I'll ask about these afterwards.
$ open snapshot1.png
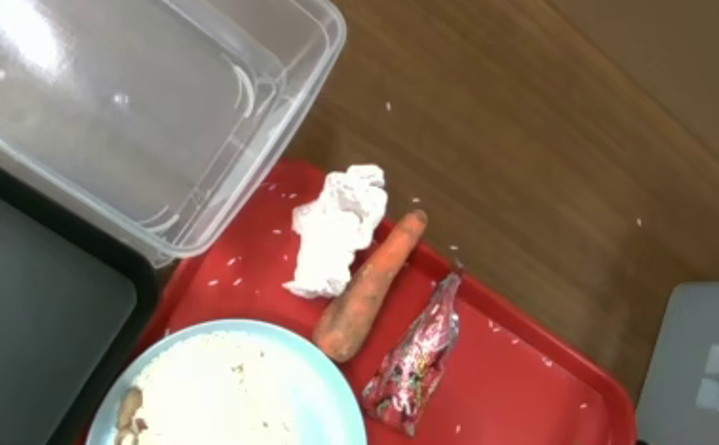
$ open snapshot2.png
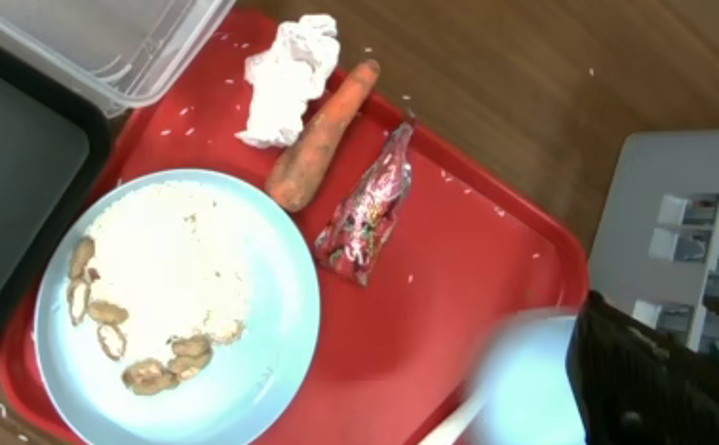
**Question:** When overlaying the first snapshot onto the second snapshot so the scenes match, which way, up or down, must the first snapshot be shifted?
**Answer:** up

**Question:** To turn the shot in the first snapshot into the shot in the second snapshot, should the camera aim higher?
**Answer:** no

